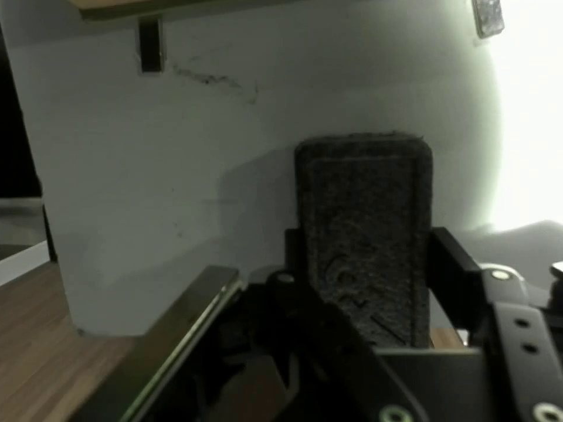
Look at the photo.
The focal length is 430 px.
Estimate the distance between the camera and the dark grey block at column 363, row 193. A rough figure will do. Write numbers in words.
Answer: seventeen centimetres
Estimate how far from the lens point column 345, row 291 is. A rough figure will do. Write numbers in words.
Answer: eighteen centimetres
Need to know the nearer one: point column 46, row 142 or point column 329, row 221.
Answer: point column 329, row 221
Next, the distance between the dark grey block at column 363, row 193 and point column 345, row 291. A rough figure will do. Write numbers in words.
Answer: four centimetres
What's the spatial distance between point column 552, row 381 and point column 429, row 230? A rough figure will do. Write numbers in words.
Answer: nine centimetres
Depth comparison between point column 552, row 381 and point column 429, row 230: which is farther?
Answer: point column 429, row 230
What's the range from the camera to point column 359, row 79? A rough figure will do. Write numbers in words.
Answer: nineteen centimetres
